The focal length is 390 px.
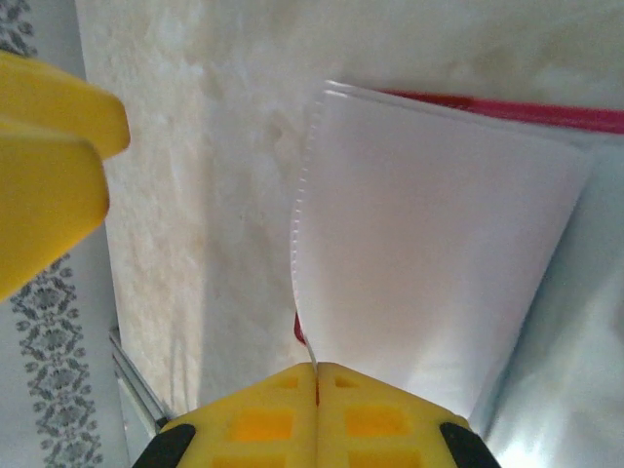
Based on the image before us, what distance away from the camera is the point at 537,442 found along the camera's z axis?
0.100 m

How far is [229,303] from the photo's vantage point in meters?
0.233

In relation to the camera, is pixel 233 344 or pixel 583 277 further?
pixel 233 344

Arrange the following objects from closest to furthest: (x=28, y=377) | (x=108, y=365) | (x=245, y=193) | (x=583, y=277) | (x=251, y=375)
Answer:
(x=583, y=277) < (x=245, y=193) < (x=251, y=375) < (x=28, y=377) < (x=108, y=365)

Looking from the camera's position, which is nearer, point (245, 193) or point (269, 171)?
point (269, 171)

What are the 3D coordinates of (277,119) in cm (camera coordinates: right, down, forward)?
(-1.5, -5.2, 16.6)

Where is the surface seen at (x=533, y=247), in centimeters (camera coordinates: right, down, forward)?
(5.4, 0.2, 9.2)

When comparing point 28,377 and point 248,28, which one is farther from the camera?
point 28,377

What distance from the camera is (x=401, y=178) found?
0.119 meters

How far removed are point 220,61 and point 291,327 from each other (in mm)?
139

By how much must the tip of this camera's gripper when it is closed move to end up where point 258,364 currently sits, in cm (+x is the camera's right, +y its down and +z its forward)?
(-3.1, 3.6, 12.3)

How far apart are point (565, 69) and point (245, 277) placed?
0.169 m

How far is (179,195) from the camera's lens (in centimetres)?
26.6

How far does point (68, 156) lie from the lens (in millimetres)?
63

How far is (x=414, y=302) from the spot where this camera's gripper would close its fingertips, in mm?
45

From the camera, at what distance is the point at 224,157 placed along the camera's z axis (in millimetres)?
208

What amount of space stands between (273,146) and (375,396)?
126 mm

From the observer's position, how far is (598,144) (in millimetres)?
81

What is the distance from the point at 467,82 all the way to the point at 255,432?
0.320ft

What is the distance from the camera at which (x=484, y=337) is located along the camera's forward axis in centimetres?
10.5

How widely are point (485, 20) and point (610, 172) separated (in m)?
0.047

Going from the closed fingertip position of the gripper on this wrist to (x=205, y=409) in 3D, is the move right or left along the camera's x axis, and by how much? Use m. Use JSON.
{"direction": "left", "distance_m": 0.020}

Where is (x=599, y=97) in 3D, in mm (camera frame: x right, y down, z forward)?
(60, -30, 80)

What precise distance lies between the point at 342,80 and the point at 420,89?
1.30 inches

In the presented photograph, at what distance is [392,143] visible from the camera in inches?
4.71

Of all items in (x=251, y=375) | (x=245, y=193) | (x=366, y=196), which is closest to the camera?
(x=366, y=196)

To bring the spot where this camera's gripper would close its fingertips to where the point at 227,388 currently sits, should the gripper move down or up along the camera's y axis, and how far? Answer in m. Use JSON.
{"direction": "down", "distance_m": 0.065}
